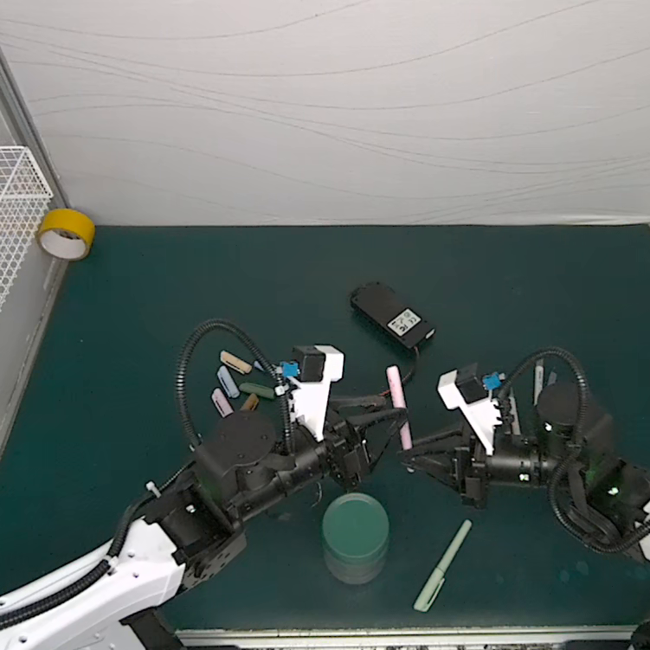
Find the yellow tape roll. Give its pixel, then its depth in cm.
(63, 231), 118.0 cm
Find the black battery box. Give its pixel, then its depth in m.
(388, 309), 1.098 m
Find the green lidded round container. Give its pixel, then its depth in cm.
(356, 524), 76.9 cm
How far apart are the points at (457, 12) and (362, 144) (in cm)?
27.8
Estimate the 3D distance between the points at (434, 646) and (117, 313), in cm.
74.2
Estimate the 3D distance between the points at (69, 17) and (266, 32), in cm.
29.3
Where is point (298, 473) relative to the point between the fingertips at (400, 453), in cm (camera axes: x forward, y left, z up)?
-10.0, 11.1, 0.6
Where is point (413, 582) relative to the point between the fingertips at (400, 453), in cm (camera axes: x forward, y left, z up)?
8.3, -2.3, -19.0
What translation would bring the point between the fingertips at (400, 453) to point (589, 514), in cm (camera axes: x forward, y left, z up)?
-11.6, -17.8, -3.0
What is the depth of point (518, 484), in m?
0.68
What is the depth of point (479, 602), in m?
0.81
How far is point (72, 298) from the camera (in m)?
1.17
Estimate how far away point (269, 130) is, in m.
1.10
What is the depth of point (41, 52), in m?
0.98
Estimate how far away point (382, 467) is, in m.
0.67
